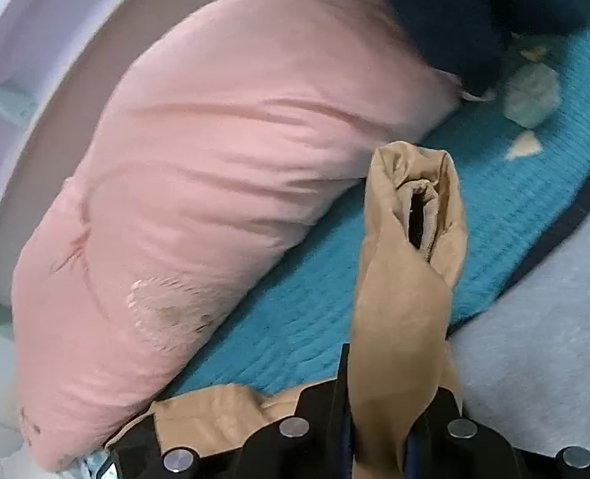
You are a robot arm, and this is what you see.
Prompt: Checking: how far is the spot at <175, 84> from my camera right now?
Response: The camera is 35.9 centimeters from the spot at <175, 84>.

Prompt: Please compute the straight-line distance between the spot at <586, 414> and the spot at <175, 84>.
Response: About 42.6 centimeters, straight-line.

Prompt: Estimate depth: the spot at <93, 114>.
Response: Around 82.0 centimeters.

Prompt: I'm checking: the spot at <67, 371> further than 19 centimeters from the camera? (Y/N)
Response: Y.

